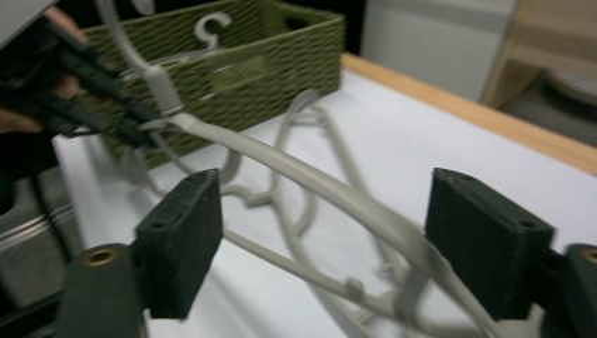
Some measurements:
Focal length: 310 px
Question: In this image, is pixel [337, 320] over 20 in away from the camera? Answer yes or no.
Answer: no

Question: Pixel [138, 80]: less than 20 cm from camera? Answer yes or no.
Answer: no

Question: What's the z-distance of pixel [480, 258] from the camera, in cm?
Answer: approximately 7.7 cm

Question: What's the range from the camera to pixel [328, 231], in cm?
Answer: approximately 31.6 cm

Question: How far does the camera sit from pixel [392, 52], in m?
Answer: approximately 1.627 m

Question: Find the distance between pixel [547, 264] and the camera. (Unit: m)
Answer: approximately 0.068 m

